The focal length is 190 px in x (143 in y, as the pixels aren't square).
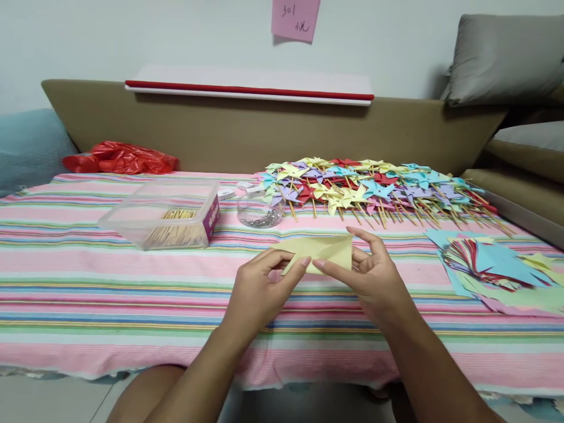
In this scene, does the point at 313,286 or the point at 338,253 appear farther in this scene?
the point at 313,286

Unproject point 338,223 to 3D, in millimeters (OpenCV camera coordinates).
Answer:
(152, 43, 496)

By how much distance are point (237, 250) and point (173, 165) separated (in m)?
0.604

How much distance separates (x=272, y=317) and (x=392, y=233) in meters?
0.401

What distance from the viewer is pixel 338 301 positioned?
0.977 feet

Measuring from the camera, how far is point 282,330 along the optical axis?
0.278 meters

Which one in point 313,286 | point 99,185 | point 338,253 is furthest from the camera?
point 99,185

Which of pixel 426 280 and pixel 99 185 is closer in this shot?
pixel 426 280

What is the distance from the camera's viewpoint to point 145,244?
0.406 metres

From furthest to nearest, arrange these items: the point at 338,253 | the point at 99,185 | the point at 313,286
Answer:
the point at 99,185 → the point at 313,286 → the point at 338,253

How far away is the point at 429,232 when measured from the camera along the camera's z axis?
47.0 cm

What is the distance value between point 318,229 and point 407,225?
24.8cm

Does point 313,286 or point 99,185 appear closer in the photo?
point 313,286

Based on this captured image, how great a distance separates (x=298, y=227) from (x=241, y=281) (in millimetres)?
293

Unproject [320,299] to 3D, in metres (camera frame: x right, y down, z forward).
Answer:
(0.065, 0.193, 0.304)

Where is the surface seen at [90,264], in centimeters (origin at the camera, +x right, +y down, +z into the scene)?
(-35.6, 13.2, 36.4)

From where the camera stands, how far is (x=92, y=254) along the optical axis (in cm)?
38.4

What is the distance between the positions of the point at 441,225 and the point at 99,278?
30.60 inches

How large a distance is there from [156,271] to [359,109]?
804mm

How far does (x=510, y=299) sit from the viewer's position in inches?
11.99

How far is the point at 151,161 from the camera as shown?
2.364 ft

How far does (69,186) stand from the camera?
644mm

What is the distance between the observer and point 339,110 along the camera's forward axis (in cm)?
62.8
